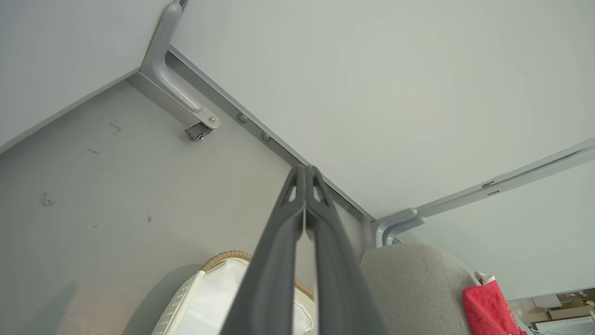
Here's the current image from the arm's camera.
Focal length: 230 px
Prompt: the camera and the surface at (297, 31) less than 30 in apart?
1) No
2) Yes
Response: 2

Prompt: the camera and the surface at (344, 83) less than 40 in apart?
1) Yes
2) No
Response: 1

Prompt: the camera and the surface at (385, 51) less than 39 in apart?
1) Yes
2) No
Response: 1

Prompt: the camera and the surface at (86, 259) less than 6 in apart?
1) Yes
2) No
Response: 2

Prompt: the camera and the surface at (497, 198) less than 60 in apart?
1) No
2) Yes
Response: 2

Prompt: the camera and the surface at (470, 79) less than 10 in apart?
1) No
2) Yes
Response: 1

